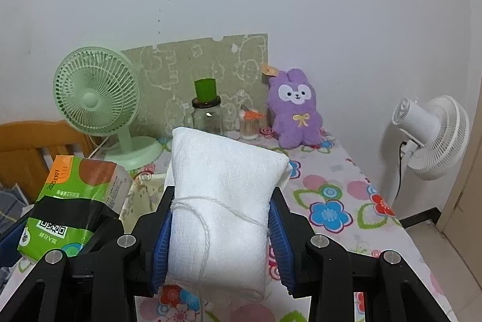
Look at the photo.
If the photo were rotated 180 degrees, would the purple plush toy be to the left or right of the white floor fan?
right
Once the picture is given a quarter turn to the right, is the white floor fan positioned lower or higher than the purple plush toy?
lower
